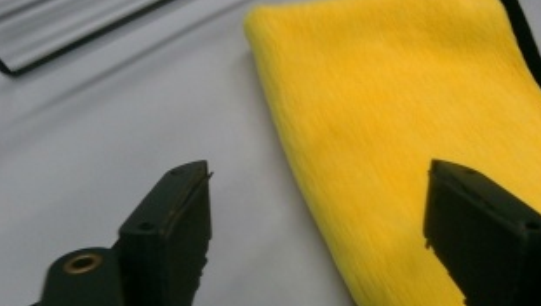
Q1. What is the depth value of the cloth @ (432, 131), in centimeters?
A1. The depth is 18.1 centimeters.

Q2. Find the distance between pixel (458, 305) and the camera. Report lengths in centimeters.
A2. The camera is 13.1 centimeters from pixel (458, 305).

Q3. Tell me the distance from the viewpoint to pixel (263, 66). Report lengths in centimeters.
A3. It's 19.0 centimeters away.

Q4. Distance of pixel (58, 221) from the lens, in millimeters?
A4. The depth is 162 millimeters.

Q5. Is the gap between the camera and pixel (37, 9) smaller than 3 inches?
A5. no

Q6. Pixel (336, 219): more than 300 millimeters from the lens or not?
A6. no

